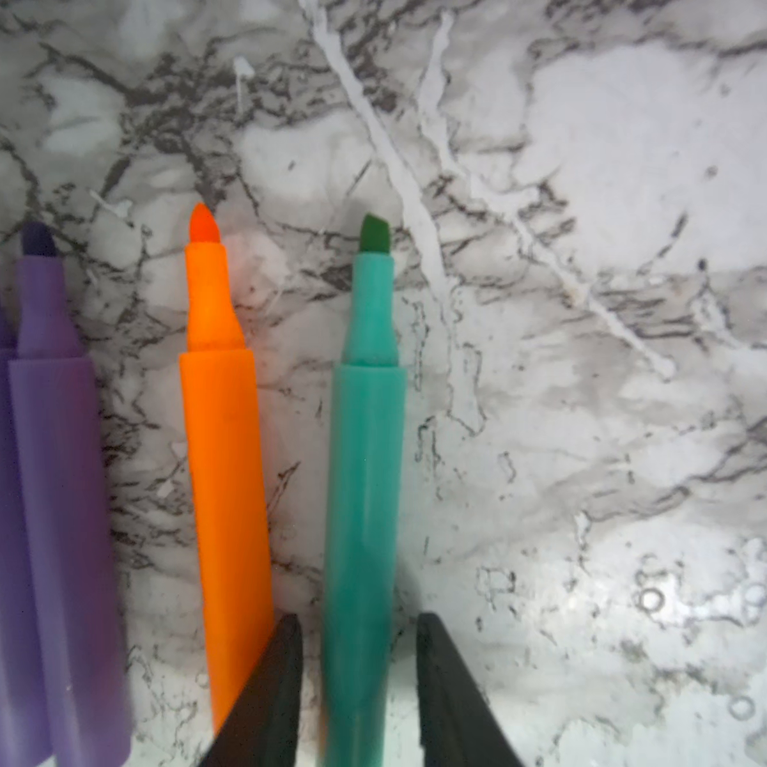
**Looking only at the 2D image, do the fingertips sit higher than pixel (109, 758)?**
yes

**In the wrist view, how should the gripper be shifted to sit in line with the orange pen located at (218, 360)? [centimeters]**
left: 2.6, up: 5.5

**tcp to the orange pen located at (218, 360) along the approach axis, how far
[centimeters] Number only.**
1.5

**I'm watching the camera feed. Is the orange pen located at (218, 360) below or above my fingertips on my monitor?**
above

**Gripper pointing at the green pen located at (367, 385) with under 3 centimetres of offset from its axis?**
no

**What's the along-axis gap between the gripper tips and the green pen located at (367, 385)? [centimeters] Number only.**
1.0

